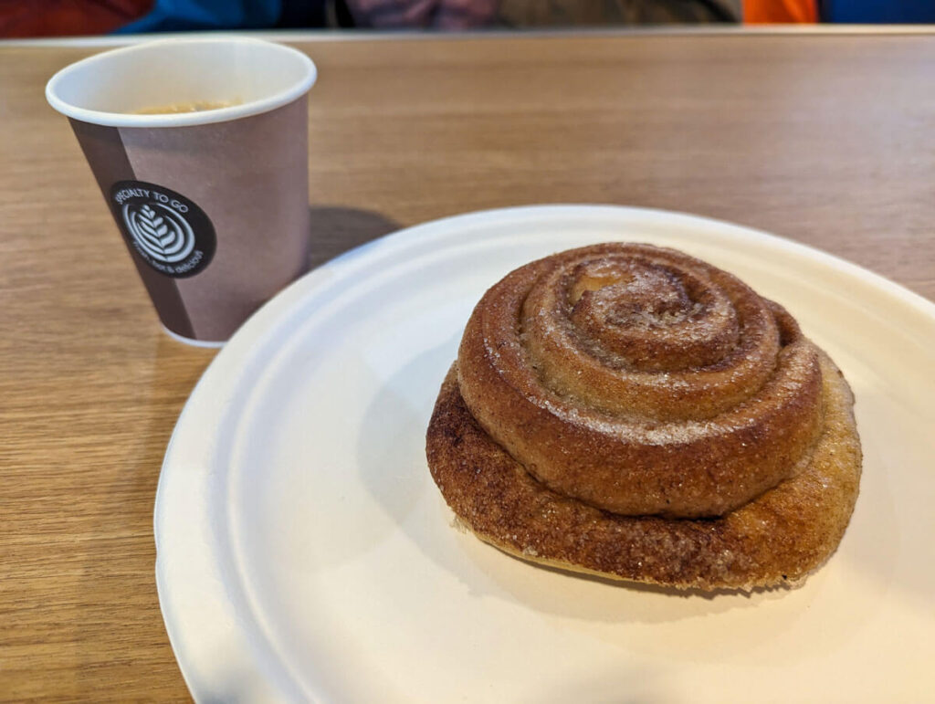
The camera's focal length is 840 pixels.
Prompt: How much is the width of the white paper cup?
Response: Approx. 8.9 centimetres

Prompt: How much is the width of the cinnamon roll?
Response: Approx. 10.4 centimetres

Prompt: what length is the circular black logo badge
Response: Approx. 3.7 centimetres

